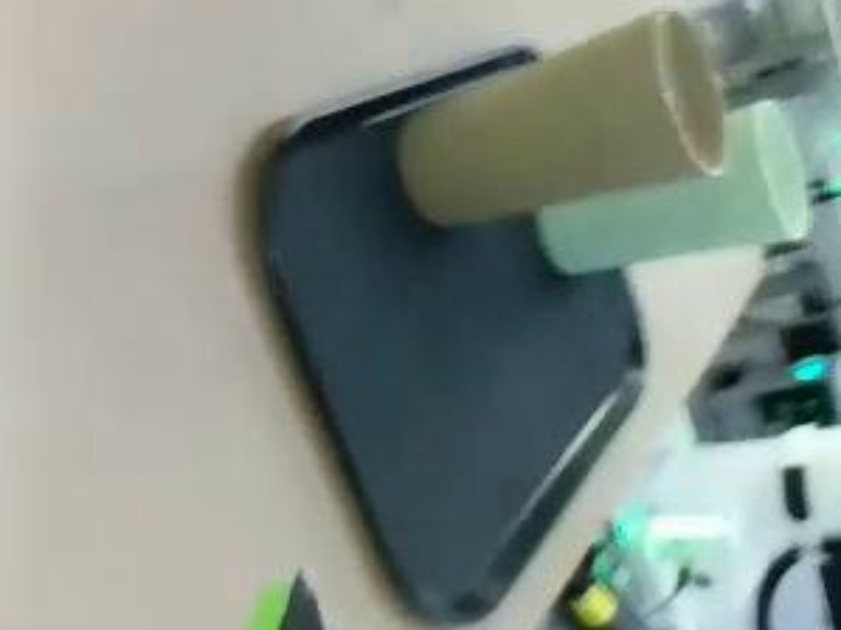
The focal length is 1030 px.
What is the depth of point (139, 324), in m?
0.367
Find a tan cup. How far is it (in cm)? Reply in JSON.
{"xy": [620, 113], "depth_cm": 46.9}
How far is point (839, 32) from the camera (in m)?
2.112
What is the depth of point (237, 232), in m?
0.426
